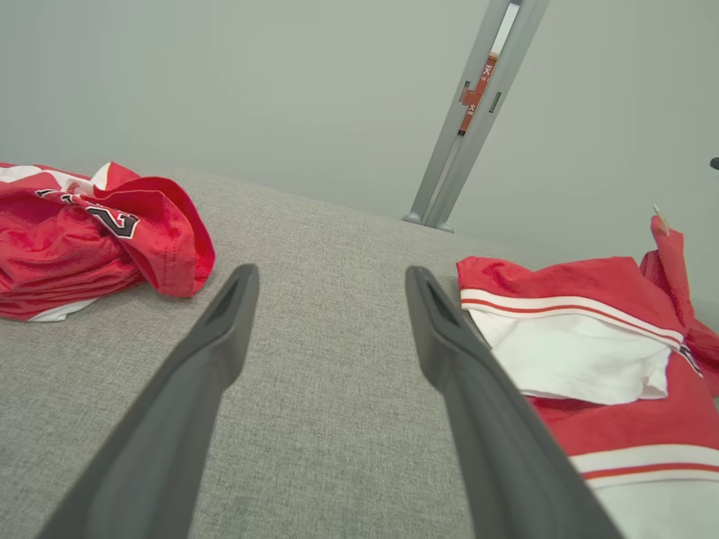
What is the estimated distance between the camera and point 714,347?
0.317 metres

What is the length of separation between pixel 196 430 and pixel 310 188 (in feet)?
2.314

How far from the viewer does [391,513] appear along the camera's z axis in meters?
0.176

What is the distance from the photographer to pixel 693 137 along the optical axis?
0.677 meters

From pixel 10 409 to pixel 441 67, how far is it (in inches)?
27.08

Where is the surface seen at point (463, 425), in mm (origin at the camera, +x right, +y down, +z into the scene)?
(19, 29, 72)

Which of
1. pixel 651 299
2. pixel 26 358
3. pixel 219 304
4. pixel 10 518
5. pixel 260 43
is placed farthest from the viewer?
pixel 260 43

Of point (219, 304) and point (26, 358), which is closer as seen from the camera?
point (219, 304)

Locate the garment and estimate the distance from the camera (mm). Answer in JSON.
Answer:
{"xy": [590, 337], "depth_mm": 259}

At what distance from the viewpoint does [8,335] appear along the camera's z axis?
185 millimetres

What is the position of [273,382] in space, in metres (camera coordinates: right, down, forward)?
(-0.049, 0.065, 0.209)

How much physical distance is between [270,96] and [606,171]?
631 millimetres

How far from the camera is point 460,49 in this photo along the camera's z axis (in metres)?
0.602

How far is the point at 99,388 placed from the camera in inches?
7.01

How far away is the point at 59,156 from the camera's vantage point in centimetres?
68.9

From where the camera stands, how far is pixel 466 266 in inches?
12.54

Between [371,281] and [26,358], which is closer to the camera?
[26,358]

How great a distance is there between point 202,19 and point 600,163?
745 millimetres
